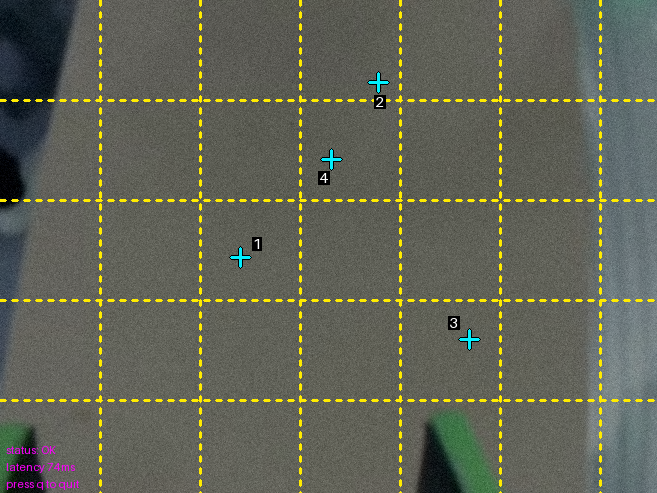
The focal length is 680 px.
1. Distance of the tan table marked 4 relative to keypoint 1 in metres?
0.137m.
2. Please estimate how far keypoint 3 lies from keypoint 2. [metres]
0.287m.
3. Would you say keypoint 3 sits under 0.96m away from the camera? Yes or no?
Yes.
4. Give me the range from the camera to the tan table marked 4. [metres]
0.703m.
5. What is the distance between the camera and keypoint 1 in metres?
0.682m.
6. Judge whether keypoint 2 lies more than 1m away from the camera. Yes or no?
No.
